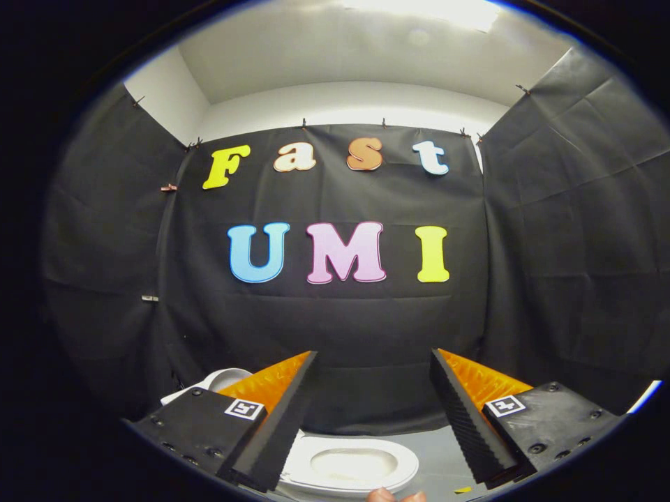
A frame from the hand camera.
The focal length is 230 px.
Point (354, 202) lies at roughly 1076 millimeters from the camera.
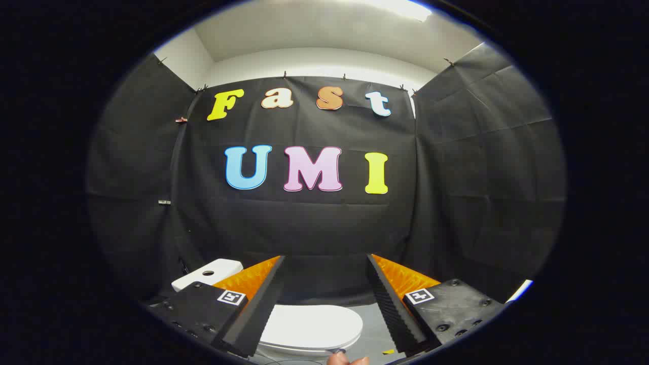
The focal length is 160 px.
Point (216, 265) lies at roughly 502 millimeters from the camera.
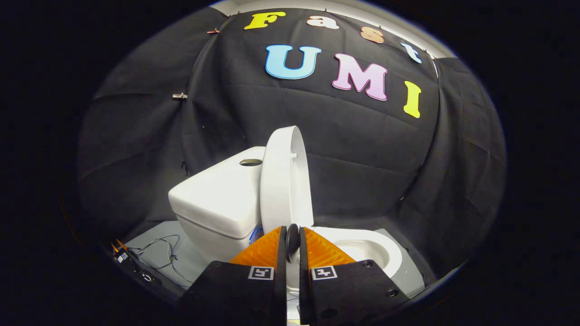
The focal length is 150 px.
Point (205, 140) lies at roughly 904 millimeters from the camera.
